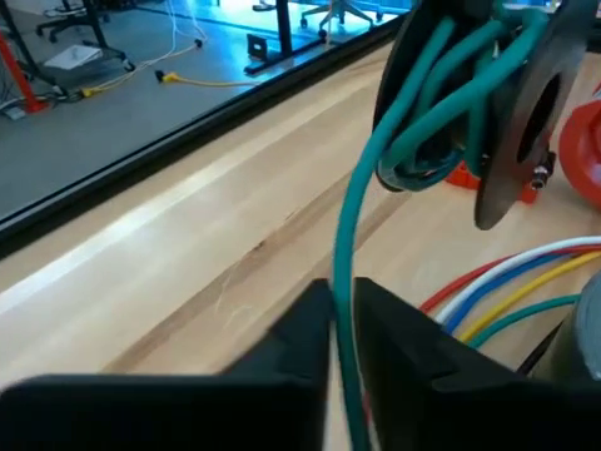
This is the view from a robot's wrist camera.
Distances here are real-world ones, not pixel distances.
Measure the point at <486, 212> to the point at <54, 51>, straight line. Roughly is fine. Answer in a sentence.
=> I get 3.80 m.
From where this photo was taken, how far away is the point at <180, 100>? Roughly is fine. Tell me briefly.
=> Roughly 2.56 m.
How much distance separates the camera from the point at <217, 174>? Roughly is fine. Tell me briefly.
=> Estimated at 0.35 m.
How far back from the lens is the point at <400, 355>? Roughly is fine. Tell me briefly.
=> Approximately 0.07 m.
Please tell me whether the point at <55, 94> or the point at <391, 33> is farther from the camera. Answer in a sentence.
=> I'd go with the point at <55, 94>.
